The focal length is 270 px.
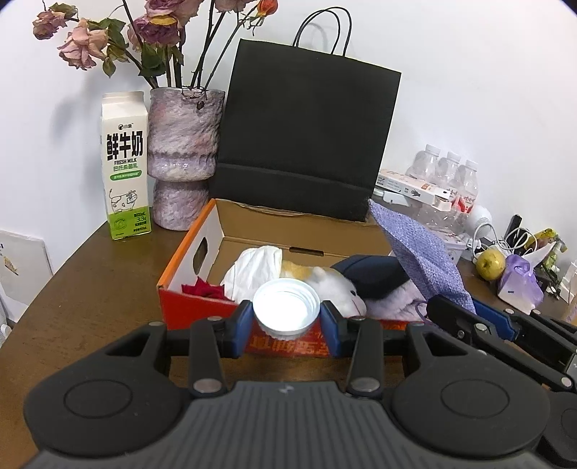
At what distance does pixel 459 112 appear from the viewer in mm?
458

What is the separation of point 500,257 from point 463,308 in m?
0.469

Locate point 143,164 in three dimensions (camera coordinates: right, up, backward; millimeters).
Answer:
(-220, 117, -358)

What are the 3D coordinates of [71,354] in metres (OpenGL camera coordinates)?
(-0.219, -0.116, -0.189)

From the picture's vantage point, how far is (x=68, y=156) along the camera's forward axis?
454mm

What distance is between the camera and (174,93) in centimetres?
31.9

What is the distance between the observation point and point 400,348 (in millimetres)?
95

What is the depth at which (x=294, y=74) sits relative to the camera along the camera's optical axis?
13.35 inches

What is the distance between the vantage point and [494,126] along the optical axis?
1.533ft

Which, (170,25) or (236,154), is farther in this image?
(236,154)

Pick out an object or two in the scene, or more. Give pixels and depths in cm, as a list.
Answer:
- milk carton (124, 162): 33.5 cm
- black paper bag (307, 144): 38.7 cm
- white plastic lid (286, 310): 14.5 cm
- white tissue (252, 271): 29.0 cm
- white plush toy (335, 284): 22.9 cm
- dark cloth (371, 274): 27.3 cm

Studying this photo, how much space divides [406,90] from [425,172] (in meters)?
0.176

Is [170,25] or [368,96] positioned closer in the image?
[170,25]

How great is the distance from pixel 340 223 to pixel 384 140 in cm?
15.2

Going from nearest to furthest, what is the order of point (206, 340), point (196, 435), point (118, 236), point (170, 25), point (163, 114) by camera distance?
point (196, 435) → point (206, 340) → point (170, 25) → point (163, 114) → point (118, 236)

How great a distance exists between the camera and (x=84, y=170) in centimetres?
47.8

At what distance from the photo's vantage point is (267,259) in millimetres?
291

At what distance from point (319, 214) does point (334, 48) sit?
319 millimetres
